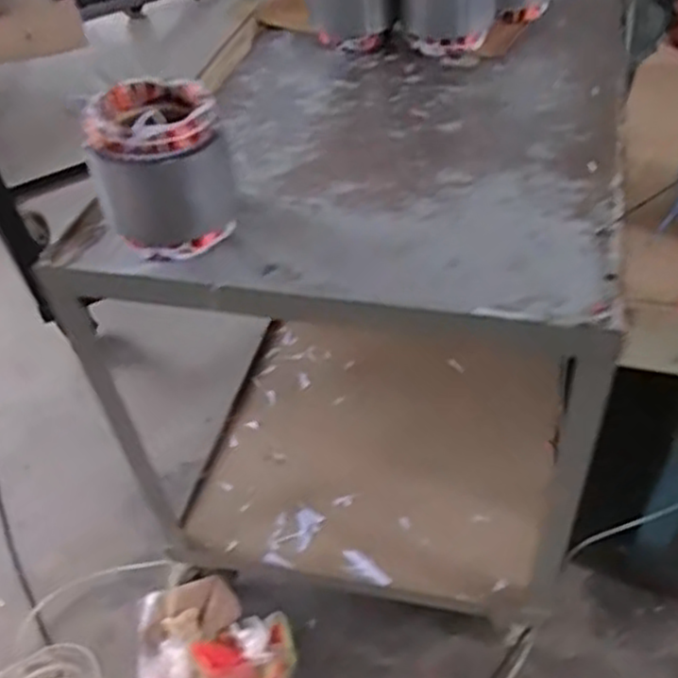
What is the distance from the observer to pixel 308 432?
1584 mm

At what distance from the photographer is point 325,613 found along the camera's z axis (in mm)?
1461

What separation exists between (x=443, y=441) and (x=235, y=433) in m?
0.439

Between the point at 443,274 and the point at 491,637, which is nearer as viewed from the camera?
the point at 443,274

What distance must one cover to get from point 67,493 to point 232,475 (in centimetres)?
49.0

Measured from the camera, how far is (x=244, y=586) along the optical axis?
1.459m

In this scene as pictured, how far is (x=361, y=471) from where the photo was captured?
1.495 m

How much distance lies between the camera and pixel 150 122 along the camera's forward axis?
833mm

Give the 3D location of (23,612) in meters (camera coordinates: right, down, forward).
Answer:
(-0.668, 0.581, 1.577)

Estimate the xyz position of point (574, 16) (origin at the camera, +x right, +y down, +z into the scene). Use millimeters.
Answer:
(439, -595, 1434)

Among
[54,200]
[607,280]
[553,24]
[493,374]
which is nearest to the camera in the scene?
[607,280]

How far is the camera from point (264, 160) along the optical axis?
112.4 cm

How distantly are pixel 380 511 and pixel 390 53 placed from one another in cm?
84.2

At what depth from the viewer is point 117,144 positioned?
865 mm

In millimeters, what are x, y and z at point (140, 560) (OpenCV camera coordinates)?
(-441, 495, 1656)

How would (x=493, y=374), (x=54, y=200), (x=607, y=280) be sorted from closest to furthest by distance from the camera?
(x=607, y=280)
(x=493, y=374)
(x=54, y=200)

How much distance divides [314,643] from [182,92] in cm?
102.4

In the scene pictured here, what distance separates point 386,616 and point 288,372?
0.582m

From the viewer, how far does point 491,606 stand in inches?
49.17

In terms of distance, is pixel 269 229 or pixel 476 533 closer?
pixel 269 229

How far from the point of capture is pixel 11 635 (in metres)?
1.550

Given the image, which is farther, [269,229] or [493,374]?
[493,374]

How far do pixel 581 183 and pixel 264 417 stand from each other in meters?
0.867
